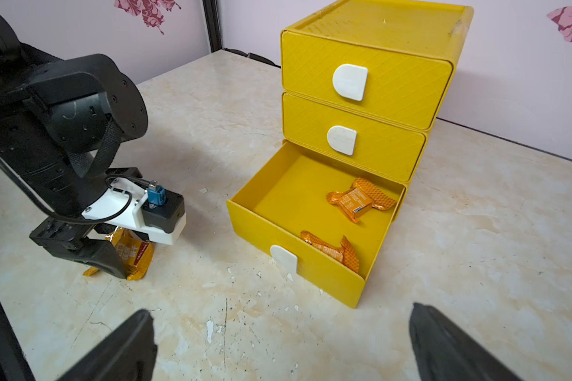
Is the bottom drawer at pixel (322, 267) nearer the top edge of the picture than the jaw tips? yes
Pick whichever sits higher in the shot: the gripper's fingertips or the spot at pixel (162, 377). the gripper's fingertips
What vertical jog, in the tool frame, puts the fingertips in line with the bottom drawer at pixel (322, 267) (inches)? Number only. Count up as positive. -5.4
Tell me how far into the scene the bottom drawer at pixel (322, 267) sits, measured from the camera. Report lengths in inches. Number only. 11.8
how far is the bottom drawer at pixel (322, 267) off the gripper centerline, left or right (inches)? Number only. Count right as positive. +1.6
